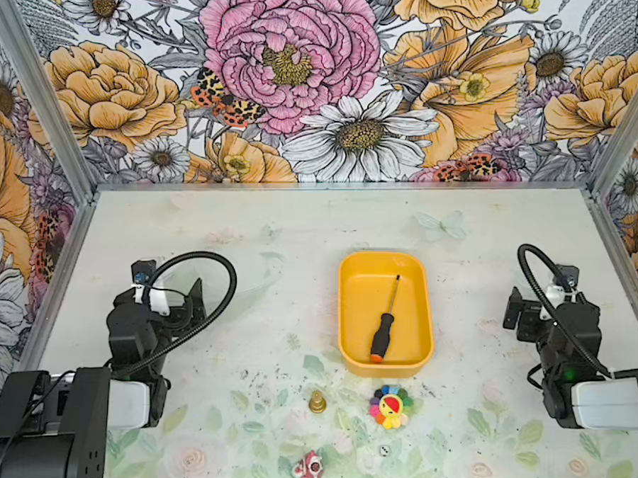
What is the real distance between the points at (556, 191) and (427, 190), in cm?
29.6
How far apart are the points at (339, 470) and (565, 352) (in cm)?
38.5
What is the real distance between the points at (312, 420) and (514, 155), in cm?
74.6
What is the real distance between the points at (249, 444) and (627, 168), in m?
0.976
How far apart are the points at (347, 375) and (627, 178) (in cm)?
76.8
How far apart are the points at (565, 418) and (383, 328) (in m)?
0.351
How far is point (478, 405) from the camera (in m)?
0.911
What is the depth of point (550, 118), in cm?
113.9
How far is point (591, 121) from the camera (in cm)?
114.9
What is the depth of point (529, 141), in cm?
119.2
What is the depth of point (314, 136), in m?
1.174
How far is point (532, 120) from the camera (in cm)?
114.7
